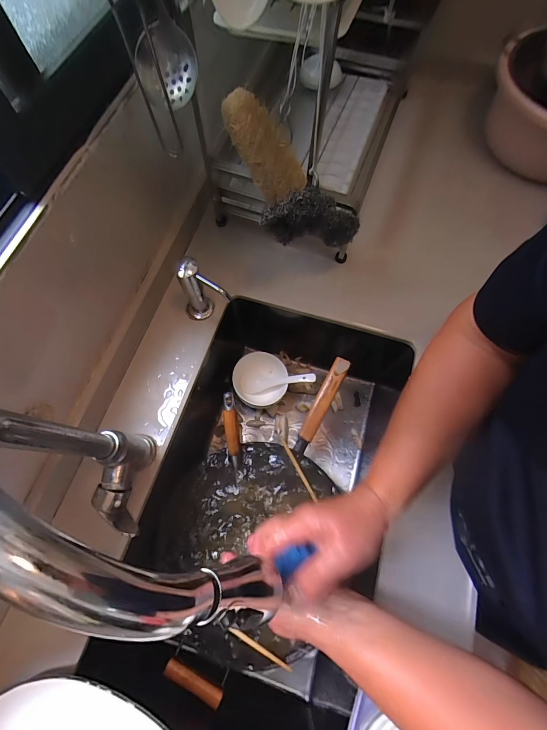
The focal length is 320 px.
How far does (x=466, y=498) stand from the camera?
1.179 ft

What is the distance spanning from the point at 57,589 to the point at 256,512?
48.4 centimetres

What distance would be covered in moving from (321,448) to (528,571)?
1.490 feet

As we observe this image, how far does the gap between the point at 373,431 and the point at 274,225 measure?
0.497 meters

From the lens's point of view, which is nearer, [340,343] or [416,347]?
[416,347]

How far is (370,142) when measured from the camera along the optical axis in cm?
66.8

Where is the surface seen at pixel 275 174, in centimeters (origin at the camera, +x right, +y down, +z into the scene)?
(0.3, -24.8, 41.2)

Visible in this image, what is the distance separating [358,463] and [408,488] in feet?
1.228

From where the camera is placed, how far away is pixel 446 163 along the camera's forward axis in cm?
77.6

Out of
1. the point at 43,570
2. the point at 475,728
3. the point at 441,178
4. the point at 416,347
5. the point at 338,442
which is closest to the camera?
the point at 43,570

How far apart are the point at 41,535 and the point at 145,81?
448mm

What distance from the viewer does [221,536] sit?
22.17 inches

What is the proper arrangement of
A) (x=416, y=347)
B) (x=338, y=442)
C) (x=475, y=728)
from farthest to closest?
1. (x=338, y=442)
2. (x=416, y=347)
3. (x=475, y=728)

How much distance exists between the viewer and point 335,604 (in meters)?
0.338

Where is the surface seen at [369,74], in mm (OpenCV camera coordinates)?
(221, -669, 728)

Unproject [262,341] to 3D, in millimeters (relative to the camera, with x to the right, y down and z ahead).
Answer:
(-28, -59, 795)

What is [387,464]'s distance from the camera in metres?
0.339

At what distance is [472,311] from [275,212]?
26.1cm

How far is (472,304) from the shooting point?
32.5 centimetres

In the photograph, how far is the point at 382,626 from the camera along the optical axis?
0.309 metres

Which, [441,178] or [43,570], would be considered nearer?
[43,570]

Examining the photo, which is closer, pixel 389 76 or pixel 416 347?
pixel 416 347

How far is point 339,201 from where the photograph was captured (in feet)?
1.589
